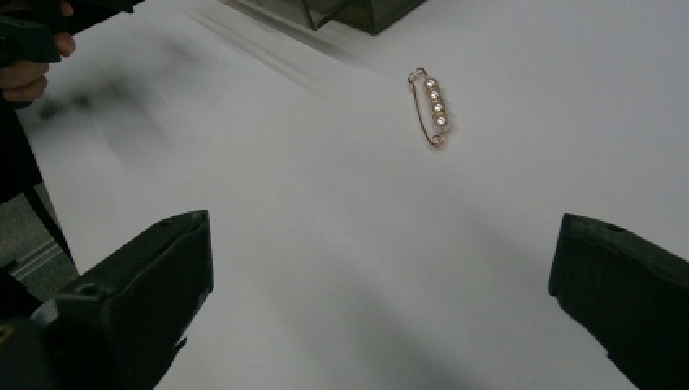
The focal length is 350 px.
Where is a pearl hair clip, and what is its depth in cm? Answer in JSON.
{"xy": [420, 77], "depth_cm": 26.7}
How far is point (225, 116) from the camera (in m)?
0.291
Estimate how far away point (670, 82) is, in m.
0.212
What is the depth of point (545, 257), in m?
0.169
